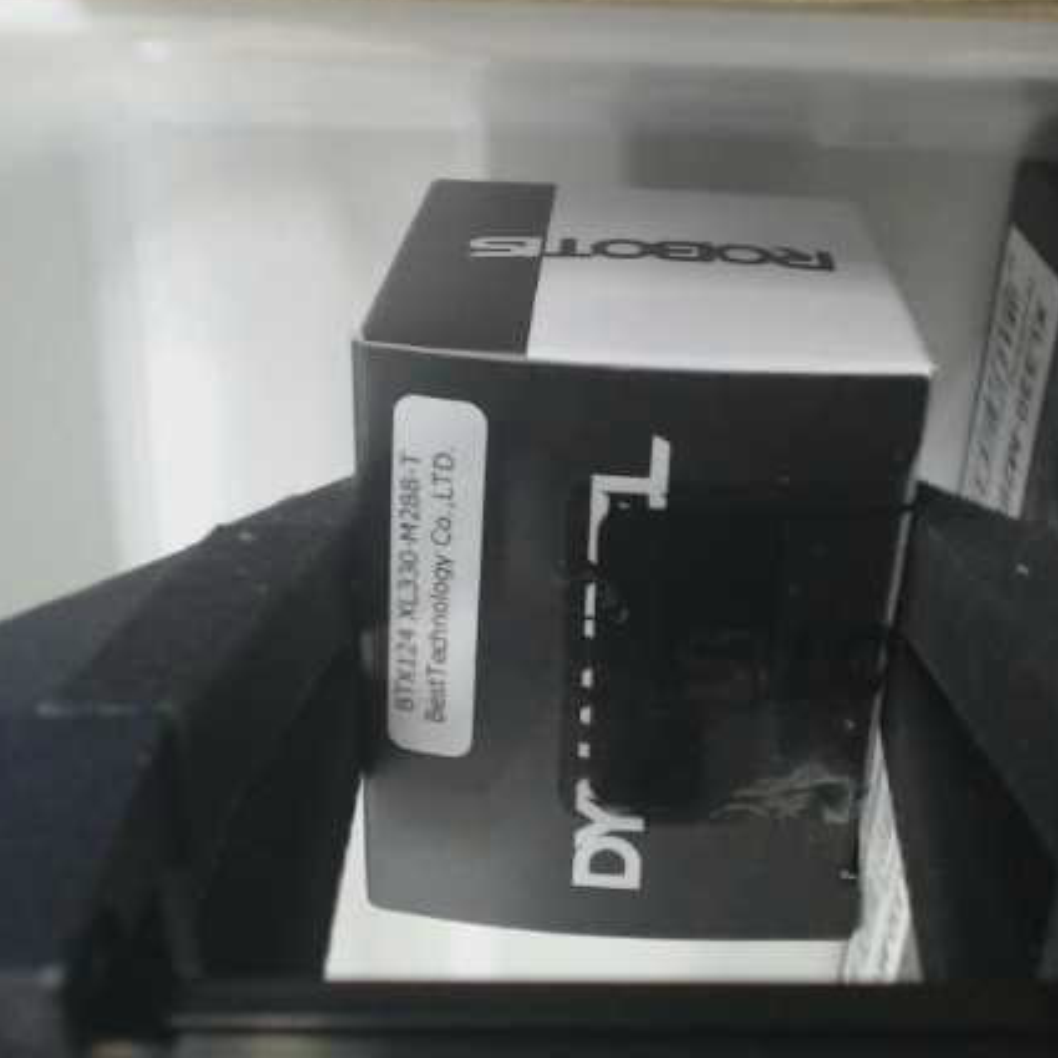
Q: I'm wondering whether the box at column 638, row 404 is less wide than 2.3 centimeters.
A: no
